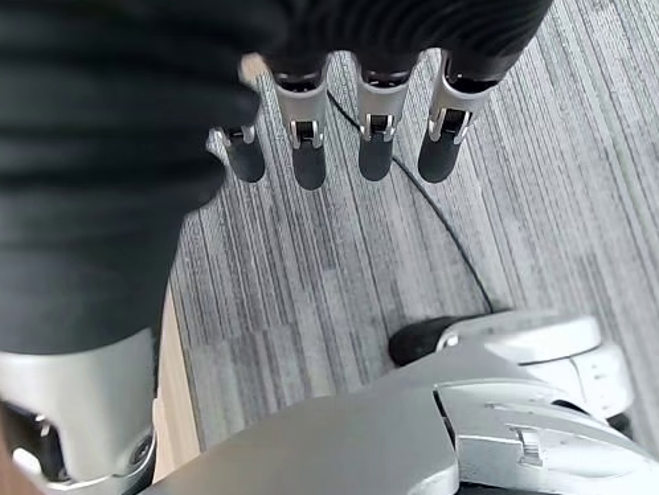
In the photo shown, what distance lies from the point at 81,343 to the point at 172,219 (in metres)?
0.024

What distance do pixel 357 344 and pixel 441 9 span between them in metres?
0.538

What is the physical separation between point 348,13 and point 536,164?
608mm

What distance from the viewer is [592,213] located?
0.588 meters

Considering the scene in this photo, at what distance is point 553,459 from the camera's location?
0.137 meters

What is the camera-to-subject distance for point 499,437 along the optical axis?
0.465 ft

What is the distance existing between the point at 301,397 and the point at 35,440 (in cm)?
54.3

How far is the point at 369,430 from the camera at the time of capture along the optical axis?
0.132m

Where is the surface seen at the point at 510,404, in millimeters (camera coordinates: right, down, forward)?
(73, 64, 173)

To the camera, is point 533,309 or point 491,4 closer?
point 491,4

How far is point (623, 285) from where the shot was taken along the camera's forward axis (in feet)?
1.855

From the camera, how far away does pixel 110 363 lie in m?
0.067

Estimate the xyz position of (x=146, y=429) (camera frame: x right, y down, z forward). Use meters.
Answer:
(-0.039, 0.039, 0.083)

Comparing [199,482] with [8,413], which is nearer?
[8,413]

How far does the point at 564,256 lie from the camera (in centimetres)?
58.1

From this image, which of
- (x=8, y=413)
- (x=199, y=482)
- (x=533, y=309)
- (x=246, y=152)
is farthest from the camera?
(x=533, y=309)

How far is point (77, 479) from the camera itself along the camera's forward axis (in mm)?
74

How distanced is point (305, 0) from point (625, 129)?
2.241ft

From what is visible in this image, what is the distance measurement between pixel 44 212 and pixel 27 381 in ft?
0.100

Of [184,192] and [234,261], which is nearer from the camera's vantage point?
[184,192]

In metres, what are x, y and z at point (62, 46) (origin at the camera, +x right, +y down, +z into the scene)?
(-0.029, -0.022, 0.044)

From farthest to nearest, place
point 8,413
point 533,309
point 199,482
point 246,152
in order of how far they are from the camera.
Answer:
1. point 533,309
2. point 246,152
3. point 199,482
4. point 8,413

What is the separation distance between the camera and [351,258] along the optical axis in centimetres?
60.8
